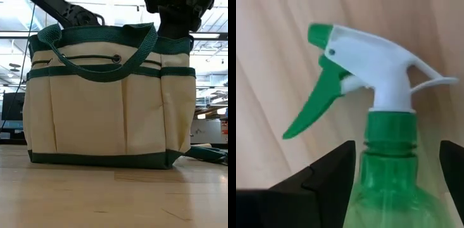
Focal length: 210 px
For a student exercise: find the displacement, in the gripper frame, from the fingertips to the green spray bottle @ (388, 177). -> left 0.6 centimetres, down 1.1 centimetres, back 0.7 centimetres
